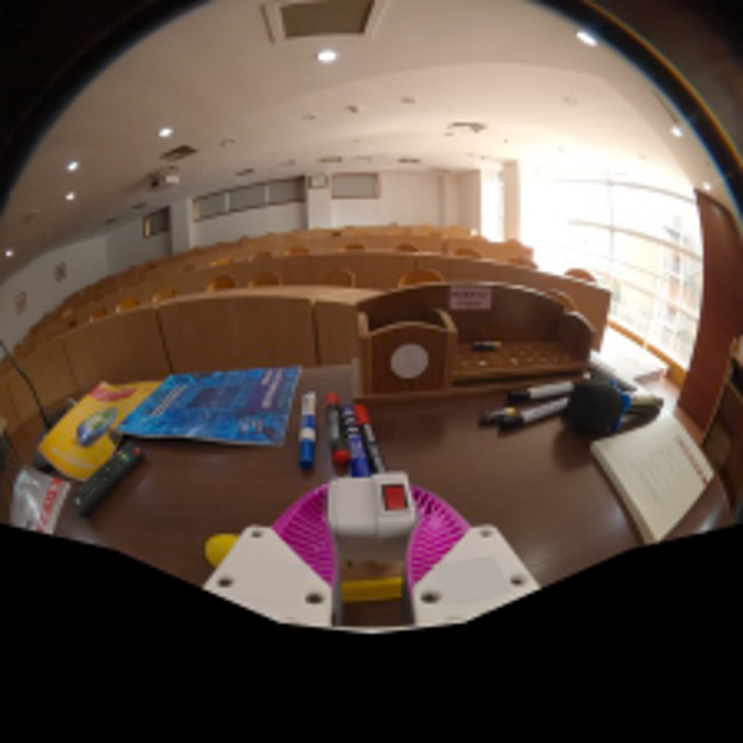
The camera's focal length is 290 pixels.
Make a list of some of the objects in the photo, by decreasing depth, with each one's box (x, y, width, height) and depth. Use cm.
- wooden desk organizer: [358, 282, 236, 116], 48.0 cm
- blue book: [119, 368, 183, 76], 39.2 cm
- black marker: [507, 381, 67, 20], 38.2 cm
- black marker: [355, 405, 30, 69], 35.3 cm
- black marker: [498, 398, 73, 33], 33.6 cm
- blue marker: [299, 391, 16, 80], 32.6 cm
- red marker: [325, 391, 27, 73], 29.6 cm
- black microphone: [564, 381, 99, 54], 29.0 cm
- blue marker: [342, 405, 30, 73], 27.8 cm
- yellow object: [206, 534, 195, 70], 15.4 cm

